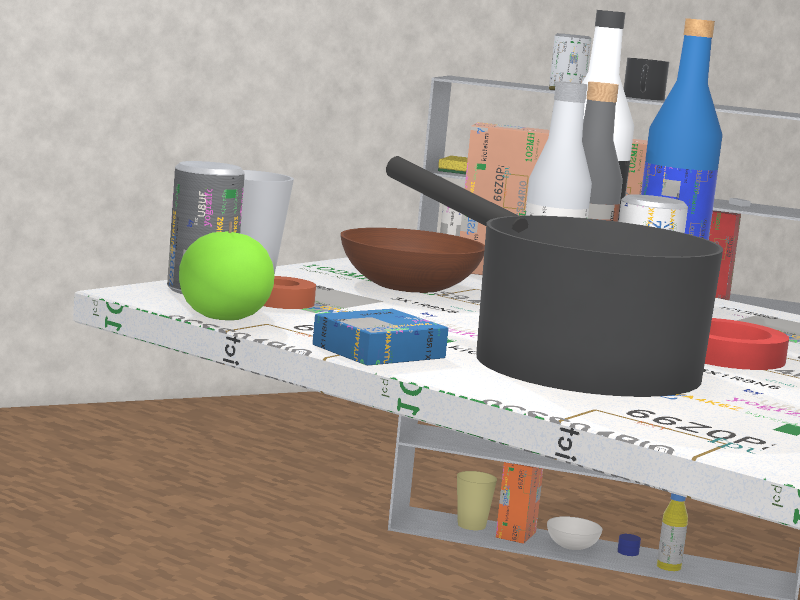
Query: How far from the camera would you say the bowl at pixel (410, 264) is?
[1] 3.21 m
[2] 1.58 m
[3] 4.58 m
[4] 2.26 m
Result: 2
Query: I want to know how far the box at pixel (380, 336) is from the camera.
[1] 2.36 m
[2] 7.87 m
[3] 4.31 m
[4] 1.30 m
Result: 4
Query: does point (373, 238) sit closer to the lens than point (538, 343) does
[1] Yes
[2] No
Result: 2
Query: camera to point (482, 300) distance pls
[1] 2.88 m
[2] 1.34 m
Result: 2
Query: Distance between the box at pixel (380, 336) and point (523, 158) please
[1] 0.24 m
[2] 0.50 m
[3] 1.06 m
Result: 2
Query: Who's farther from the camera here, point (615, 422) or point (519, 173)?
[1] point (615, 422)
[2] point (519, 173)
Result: 2
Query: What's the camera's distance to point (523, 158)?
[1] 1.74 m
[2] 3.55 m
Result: 1
